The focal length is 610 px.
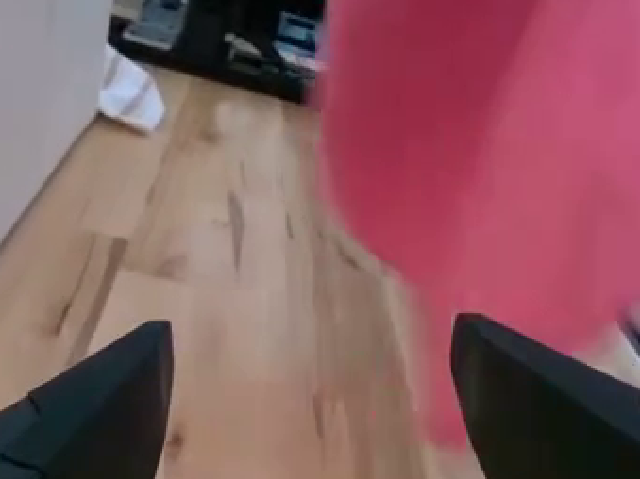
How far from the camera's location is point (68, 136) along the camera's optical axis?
1.391ft

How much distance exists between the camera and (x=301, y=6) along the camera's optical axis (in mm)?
1033

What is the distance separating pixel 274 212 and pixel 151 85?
0.17 metres

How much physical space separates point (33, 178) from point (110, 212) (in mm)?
56

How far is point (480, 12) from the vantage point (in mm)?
169

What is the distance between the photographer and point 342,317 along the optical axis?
388 mm

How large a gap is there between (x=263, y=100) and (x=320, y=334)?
34.8 cm

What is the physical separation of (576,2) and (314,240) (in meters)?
0.30

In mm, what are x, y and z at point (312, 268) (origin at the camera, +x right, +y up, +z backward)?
(-6, -20, -421)

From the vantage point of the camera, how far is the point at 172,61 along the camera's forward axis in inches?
24.84

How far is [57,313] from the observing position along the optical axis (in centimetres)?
31.2

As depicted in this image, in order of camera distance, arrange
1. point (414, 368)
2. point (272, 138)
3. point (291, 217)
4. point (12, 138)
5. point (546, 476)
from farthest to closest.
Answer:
point (272, 138)
point (291, 217)
point (414, 368)
point (12, 138)
point (546, 476)

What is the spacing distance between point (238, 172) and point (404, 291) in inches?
6.68

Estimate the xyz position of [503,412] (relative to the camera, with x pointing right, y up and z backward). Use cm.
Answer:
(2.6, -2.5, -9.0)

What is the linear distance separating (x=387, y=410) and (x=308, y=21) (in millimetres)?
860

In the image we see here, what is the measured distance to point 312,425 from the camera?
0.31 m

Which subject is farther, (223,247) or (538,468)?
(223,247)

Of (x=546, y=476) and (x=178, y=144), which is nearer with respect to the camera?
(x=546, y=476)

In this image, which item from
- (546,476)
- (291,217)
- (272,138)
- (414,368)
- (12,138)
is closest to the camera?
(546,476)

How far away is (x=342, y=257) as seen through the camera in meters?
0.44

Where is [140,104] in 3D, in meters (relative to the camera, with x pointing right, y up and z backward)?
(-0.154, 0.116, -0.513)

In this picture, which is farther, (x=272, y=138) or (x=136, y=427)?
(x=272, y=138)

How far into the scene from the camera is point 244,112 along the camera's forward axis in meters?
0.60
